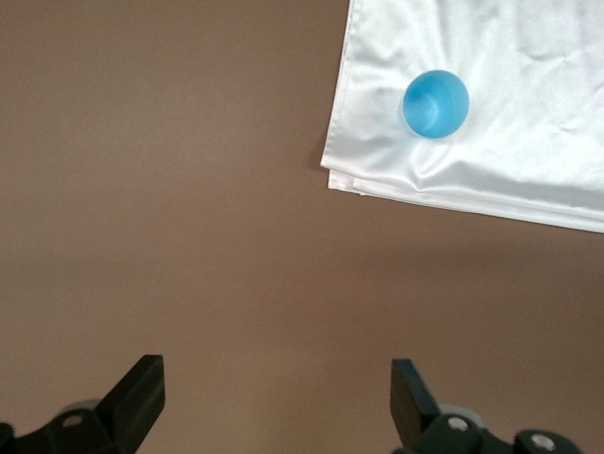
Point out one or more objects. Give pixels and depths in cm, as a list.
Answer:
- blue cup [435,104]: 50.8 cm
- white satin cloth [519,114]: 50.8 cm

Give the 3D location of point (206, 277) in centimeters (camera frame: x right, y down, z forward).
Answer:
(-14.2, 7.5, 57.4)

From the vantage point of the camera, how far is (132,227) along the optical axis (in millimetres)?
566

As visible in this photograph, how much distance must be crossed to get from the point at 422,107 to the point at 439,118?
1.06 inches

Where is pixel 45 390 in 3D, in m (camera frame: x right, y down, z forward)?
(-0.417, 0.265, 0.622)

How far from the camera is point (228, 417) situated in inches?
24.14

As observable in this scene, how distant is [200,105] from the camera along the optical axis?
530 millimetres

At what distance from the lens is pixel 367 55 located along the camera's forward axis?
0.51 meters

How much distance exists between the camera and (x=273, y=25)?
50.7 centimetres

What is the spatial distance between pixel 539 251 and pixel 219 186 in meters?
0.46

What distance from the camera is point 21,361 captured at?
2.016 feet

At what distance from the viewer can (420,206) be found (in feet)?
1.76

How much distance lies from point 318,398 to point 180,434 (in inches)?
9.33

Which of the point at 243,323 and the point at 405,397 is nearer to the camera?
the point at 405,397

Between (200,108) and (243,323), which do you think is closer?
(200,108)

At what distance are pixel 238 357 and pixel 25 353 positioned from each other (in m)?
0.34

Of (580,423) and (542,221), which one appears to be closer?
(542,221)

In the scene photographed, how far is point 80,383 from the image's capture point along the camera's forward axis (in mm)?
617
